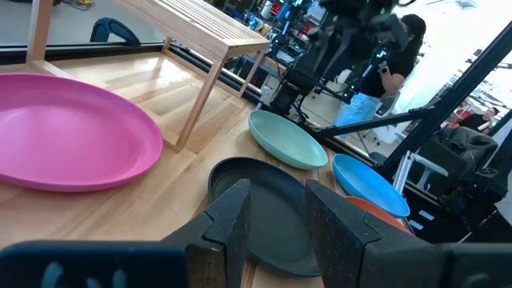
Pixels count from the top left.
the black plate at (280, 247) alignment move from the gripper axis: 0.02 m right and 0.17 m down.
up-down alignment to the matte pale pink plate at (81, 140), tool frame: 0.04 m down.
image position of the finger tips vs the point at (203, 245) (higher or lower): Higher.
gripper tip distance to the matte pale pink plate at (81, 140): 0.29 m.
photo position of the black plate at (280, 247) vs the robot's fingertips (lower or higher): Lower.
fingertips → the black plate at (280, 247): 0.23 m.
